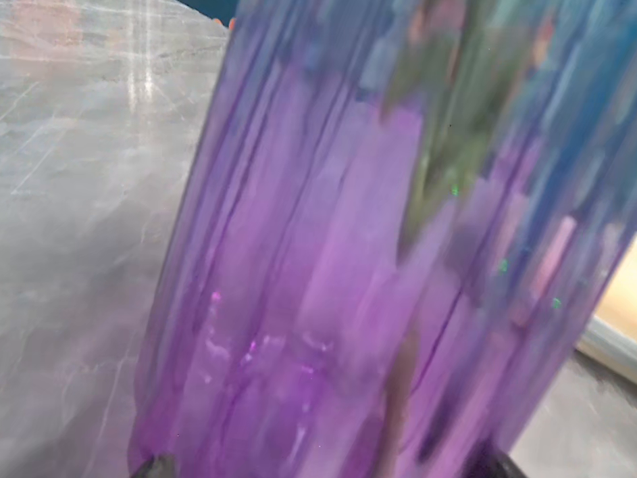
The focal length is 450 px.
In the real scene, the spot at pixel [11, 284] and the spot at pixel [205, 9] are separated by 398 mm, point to point.
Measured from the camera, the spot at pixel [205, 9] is 492 mm away.
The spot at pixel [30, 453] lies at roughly 147 mm from the camera.
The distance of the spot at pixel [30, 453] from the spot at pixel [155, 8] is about 368 mm.
